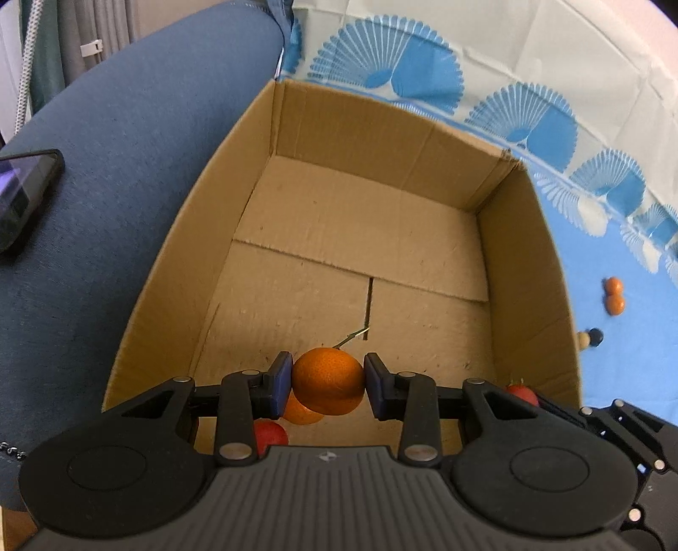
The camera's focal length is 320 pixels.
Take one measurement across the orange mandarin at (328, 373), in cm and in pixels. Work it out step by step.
Actual span ≈ 3.1 cm
Edges: (328, 347), (328, 416)
Span in the image = 416 - 347 = 69 px
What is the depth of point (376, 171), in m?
0.34
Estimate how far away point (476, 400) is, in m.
0.08
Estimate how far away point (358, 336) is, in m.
0.26
